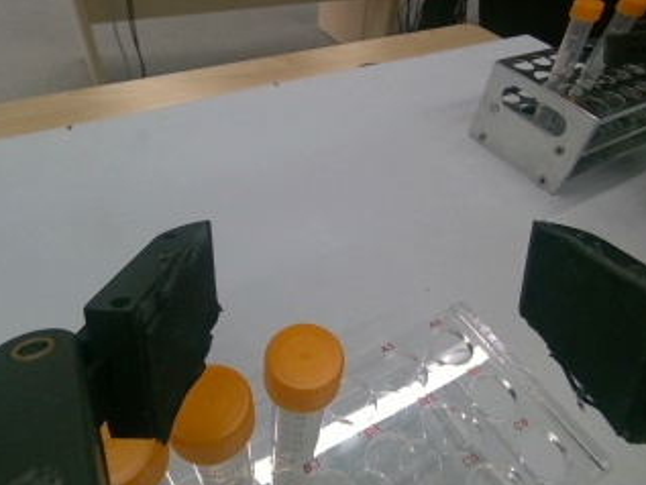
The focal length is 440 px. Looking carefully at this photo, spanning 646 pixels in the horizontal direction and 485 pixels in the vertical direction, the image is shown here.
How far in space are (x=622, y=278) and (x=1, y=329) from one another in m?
0.28

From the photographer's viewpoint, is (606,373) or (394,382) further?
(394,382)

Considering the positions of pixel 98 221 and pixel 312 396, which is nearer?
pixel 312 396

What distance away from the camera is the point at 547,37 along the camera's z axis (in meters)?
1.25

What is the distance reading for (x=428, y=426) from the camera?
15.4cm

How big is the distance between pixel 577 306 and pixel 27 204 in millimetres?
338

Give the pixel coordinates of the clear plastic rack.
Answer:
(463,406)

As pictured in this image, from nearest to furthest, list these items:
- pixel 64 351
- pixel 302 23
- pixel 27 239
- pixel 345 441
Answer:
pixel 64 351, pixel 345 441, pixel 27 239, pixel 302 23

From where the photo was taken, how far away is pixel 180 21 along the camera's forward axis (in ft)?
7.21

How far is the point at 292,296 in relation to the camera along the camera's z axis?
272mm

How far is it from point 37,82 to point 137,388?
6.807 ft

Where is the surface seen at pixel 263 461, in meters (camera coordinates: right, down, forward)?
(-0.019, 0.070, 0.140)

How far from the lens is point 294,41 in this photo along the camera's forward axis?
7.064ft

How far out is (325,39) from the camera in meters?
2.20

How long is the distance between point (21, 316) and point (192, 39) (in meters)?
2.11

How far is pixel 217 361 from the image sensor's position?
0.777 ft

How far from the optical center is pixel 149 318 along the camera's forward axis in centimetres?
6.6

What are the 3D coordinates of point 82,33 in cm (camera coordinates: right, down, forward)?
(-75.0, -65.2, 136.2)
